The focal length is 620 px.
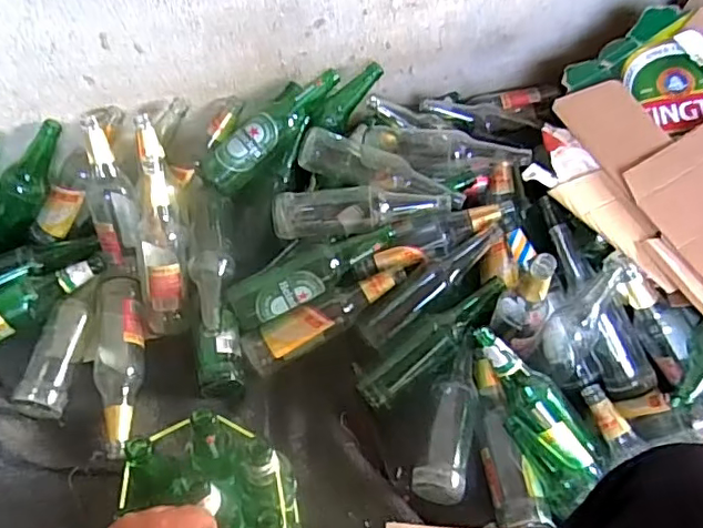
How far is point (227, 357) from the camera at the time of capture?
0.880 m

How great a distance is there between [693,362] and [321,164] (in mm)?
601

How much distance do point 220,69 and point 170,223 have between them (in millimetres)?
243

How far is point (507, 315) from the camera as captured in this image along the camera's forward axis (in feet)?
2.768

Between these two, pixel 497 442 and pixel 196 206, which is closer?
pixel 497 442

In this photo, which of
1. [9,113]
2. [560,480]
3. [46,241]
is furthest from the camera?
[46,241]

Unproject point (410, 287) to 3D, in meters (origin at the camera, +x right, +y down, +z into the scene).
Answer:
(0.088, 0.035, 0.915)

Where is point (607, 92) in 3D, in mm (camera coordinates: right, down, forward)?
(373, -250, 902)

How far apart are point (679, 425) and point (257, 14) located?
2.569 feet

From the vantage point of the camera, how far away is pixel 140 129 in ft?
2.967

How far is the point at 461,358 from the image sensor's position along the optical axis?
0.893m

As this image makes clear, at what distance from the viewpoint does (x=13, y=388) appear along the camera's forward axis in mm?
876

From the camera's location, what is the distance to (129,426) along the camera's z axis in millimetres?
858

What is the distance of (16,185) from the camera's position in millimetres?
919

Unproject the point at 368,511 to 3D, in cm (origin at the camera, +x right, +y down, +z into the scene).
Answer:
(2.2, 32.4, 80.7)

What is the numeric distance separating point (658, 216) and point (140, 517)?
76.0cm

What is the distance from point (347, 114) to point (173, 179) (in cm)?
29.8

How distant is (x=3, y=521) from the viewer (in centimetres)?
78.0

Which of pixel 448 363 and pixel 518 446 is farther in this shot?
pixel 448 363

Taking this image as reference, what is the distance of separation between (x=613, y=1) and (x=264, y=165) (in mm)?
666

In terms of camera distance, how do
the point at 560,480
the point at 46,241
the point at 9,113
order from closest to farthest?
the point at 560,480, the point at 9,113, the point at 46,241

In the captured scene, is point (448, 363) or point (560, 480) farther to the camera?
point (448, 363)

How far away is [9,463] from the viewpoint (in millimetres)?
822
